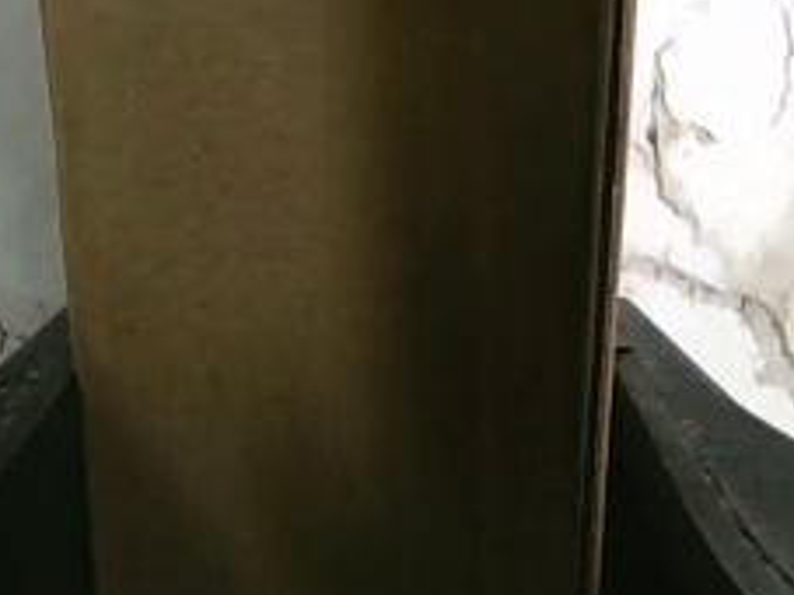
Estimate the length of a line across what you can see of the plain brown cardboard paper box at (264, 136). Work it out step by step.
Real size ~ 4.7 cm
Endpoints: (58, 129), (613, 148)
Apparent size = sqrt((613 - 58)**2 + (148 - 129)**2) = 555 px
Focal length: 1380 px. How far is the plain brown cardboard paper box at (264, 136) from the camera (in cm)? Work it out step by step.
Distance from the camera = focal length * real size / apparent size = 1380 * 4.7 / 555 = 11.7 cm
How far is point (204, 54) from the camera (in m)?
0.115
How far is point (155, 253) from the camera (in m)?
0.118
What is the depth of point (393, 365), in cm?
12.2
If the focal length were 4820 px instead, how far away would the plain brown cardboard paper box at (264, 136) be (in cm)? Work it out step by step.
Distance from the camera = focal length * real size / apparent size = 4820 * 4.7 / 555 = 40.8 cm
